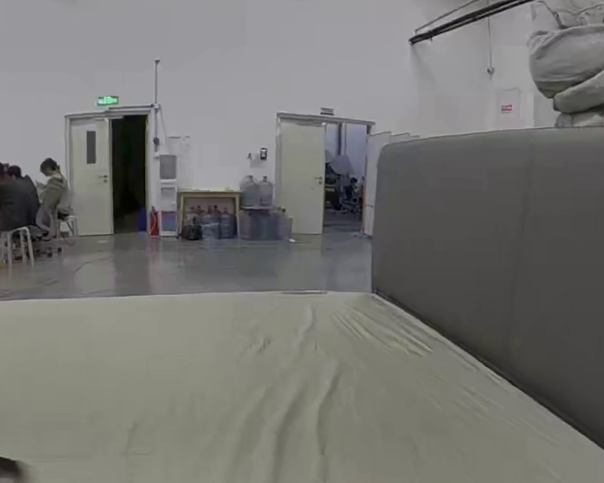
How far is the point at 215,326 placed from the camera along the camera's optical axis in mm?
1038

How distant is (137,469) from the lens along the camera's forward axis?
46.0 cm

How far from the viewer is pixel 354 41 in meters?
7.505

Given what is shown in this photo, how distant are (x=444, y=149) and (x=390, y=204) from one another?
0.319 m

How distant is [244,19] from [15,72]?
4030mm

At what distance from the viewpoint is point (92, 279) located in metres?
3.767

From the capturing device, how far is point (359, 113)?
7708 millimetres

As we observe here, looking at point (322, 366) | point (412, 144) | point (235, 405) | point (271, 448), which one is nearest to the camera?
point (271, 448)

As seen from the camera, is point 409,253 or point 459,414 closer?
point 459,414

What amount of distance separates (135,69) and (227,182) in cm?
253.8

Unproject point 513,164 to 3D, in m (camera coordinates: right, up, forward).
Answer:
(0.423, 0.170, 0.804)

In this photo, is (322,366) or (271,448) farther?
(322,366)

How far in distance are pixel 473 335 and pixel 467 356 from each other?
0.052m

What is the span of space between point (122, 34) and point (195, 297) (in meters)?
6.943

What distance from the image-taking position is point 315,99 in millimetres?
7481

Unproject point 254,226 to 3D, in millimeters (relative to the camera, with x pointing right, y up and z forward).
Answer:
(-725, 247, 6623)

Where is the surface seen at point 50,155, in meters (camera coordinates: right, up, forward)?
(-4.173, 1.651, 6.420)

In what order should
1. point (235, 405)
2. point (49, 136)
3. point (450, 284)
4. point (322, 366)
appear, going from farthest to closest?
1. point (49, 136)
2. point (450, 284)
3. point (322, 366)
4. point (235, 405)

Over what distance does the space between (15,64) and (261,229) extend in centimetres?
523.1

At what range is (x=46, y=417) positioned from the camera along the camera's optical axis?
1.799 ft

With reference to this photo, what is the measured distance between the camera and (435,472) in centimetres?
49.8

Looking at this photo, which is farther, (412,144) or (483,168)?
(412,144)

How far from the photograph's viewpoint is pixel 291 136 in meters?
7.462
